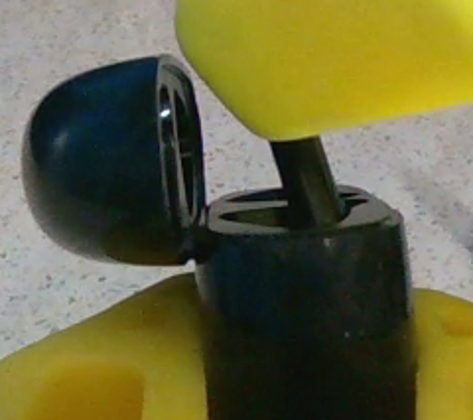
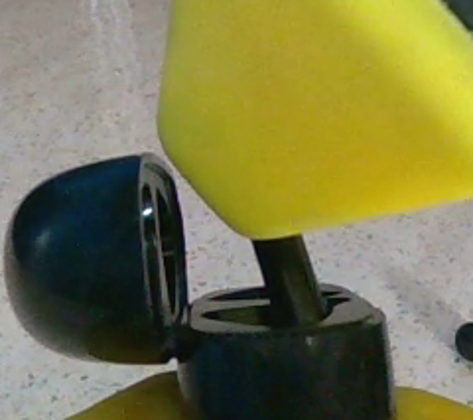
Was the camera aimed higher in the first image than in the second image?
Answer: no
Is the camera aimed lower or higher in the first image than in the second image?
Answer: lower
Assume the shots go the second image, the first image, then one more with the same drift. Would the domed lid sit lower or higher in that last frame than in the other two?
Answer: higher
